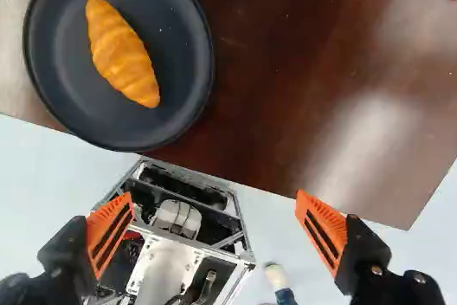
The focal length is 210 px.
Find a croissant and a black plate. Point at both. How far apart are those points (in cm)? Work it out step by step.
Croissant: pixel (122, 61), depth ~ 25.2 cm
Black plate: pixel (160, 8), depth ~ 26.9 cm
Gap across the image ~ 8.9 cm
Depth gap = 26.9 - 25.2 = 1.7 cm
Total distance = sqrt(gap across the image**2 + depth gap**2) = sqrt(8.9**2 + 1.7**2) = 9.1 cm
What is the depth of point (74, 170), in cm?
105.9
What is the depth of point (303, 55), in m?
0.299
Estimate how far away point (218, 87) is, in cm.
30.9
